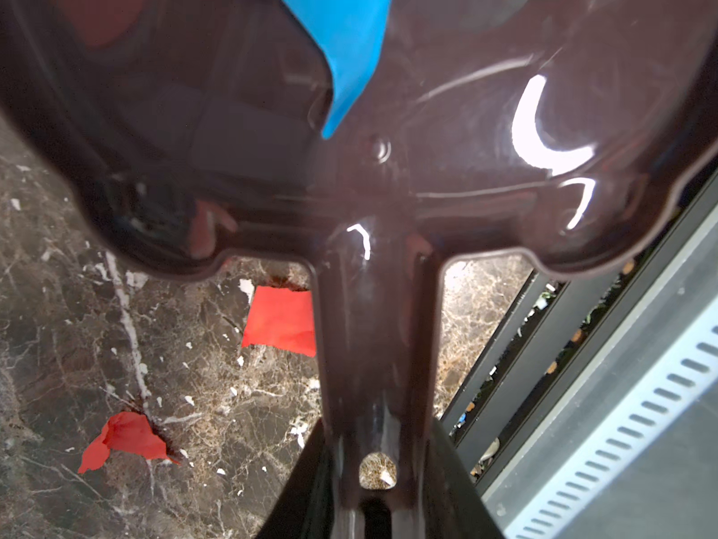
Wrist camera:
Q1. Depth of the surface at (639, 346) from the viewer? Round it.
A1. I'd estimate 6 in.

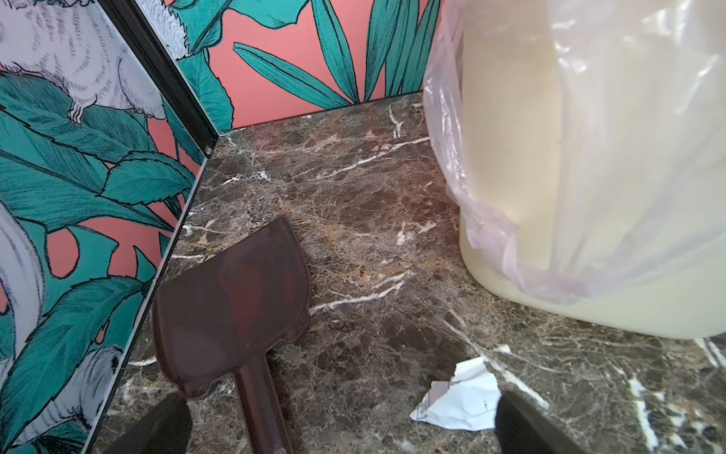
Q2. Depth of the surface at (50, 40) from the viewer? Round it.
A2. I'd estimate 12 in.

